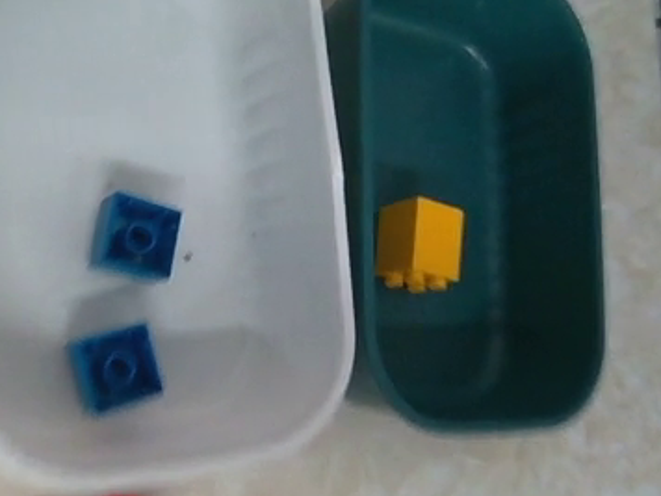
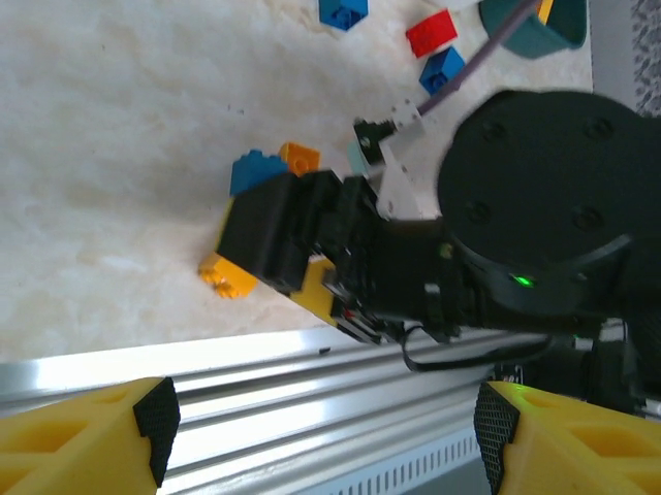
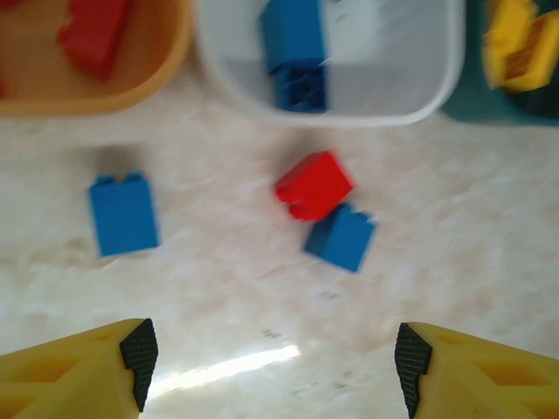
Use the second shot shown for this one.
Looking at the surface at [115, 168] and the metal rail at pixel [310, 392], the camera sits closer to the surface at [115, 168].
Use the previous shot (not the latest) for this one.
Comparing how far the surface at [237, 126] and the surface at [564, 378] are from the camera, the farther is the surface at [564, 378].
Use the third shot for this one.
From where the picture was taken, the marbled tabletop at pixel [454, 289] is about 0.314 metres away.
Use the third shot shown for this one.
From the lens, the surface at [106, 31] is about 0.173 metres away.
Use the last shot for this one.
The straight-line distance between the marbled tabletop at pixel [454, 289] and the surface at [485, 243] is 0.054 metres.
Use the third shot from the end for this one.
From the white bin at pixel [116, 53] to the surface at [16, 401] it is 0.164 metres.
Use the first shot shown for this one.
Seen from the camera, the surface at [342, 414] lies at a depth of 0.385 metres.
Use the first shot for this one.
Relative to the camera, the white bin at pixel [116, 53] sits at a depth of 0.335 metres.
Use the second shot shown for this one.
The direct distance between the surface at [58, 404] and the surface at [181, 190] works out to 0.232 metres.
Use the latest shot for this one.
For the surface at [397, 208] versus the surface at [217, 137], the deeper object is the surface at [397, 208].
